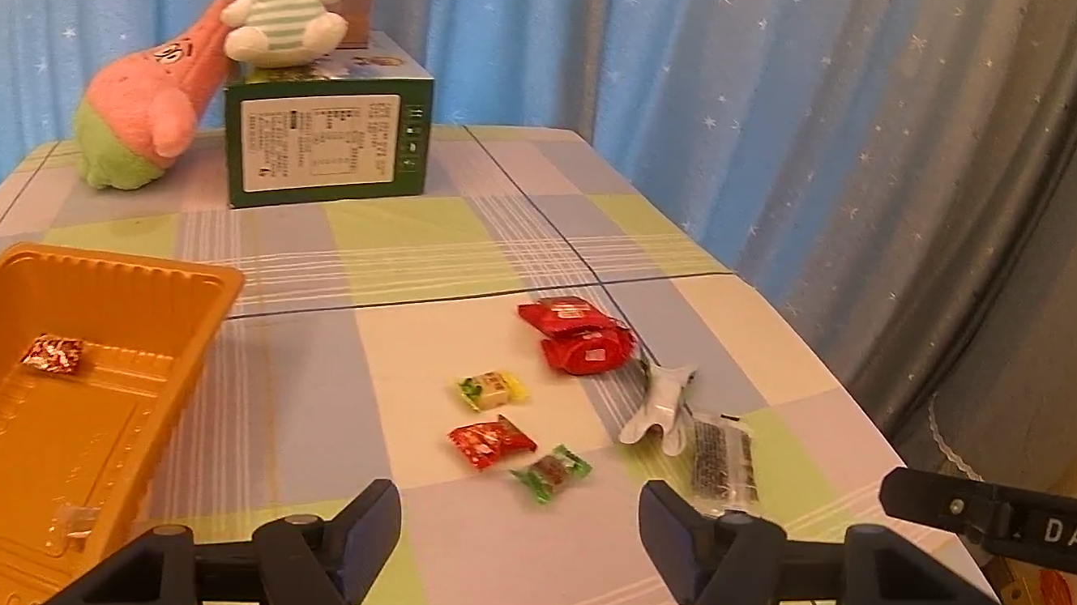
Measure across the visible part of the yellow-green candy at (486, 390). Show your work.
Actual span ≈ 3.9 cm
Edges: (462, 398), (515, 382)
Span in pixels = √((515 − 462)² + (398 − 382)²) = 55 px
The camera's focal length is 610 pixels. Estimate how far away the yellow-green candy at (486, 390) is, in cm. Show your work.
Distance = focal length × actual span / span in pixels = 610 × 3.9 / 55 = 43.3 cm
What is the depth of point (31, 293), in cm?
34.0
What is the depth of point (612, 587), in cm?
31.1
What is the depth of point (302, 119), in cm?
51.6
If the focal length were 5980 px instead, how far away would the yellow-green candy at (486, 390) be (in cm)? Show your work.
Distance = focal length × actual span / span in pixels = 5980 × 3.9 / 55 = 424.0 cm
